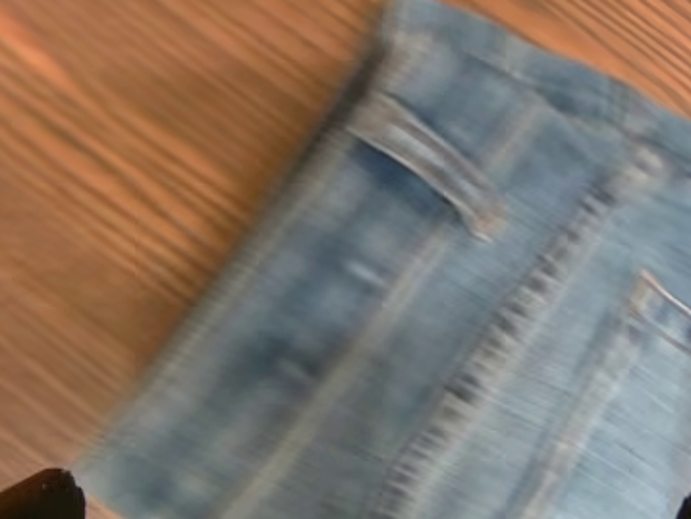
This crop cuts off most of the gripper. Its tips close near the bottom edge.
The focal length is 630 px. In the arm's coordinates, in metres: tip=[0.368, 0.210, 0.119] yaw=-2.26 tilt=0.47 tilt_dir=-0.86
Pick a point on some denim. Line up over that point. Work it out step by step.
Denim: pixel (539, 323)
Going straight down, the gripper lands at: (349, 382)
Gap right in the picture: about 0.067 m
Gap up in the picture: about 0.022 m
Picture right, in the arm's axes = (cos(yaw), sin(yaw)) = (cos(-2.26), sin(-2.26)) = (-0.636, -0.772)
Picture up, in the arm's axes = (-sin(yaw), cos(yaw)) = (0.772, -0.636)
Move = gap right * picture right + gap up * picture up = 0.067 * (-0.636, -0.772) + 0.022 * (0.772, -0.636) = (-0.026, -0.066) m
Target = tip + move = (0.368, 0.210) + (-0.026, -0.066) = (0.342, 0.144) m
Length of the move = sqrt((-0.026)^2 + (-0.066)^2) = 0.071 m
Lined up to begin with (within 0.02 m)? 0.071 >= 0.02, so no
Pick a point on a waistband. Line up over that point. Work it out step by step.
Waistband: pixel (435, 35)
Going straight down, the gripper lands at: (349, 382)
Gap right in the picture: about 0.028 m
Gap up in the picture: about 0.123 m
Picture right, in the arm's axes = (cos(yaw), sin(yaw)) = (cos(-2.26), sin(-2.26)) = (-0.636, -0.772)
Picture up, in the arm's axes = (-sin(yaw), cos(yaw)) = (0.772, -0.636)
Move = gap right * picture right + gap up * picture up = 0.028 * (-0.636, -0.772) + 0.123 * (0.772, -0.636) = (0.077, -0.100) m
Target = tip + move = (0.368, 0.210) + (0.077, -0.100) = (0.445, 0.110) m
Length of the move = sqrt(0.077^2 + (-0.100)^2) = 0.126 m
Lined up to begin with (within 0.02 m)? 0.126 >= 0.02, so no
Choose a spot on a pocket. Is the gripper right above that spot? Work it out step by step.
Pocket: pixel (680, 419)
Going straight down, the gripper lands at: (349, 382)
Gap right in the picture: about 0.122 m
Gap up in the picture: about -0.013 m
Picture right, in the arm's axes = (cos(yaw), sin(yaw)) = (cos(-2.26), sin(-2.26)) = (-0.636, -0.772)
Picture up, in the arm's axes = (-sin(yaw), cos(yaw)) = (0.772, -0.636)
Move = gap right * picture right + gap up * picture up = 0.122 * (-0.636, -0.772) + (-0.013) * (0.772, -0.636) = (-0.088, -0.086) m
Target = tip + move = (0.368, 0.210) + (-0.088, -0.086) = (0.280, 0.124) m
Length of the move = sqrt((-0.088)^2 + (-0.086)^2) = 0.123 m
Lined up (within 0.02 m)? 0.123 >= 0.02, so no
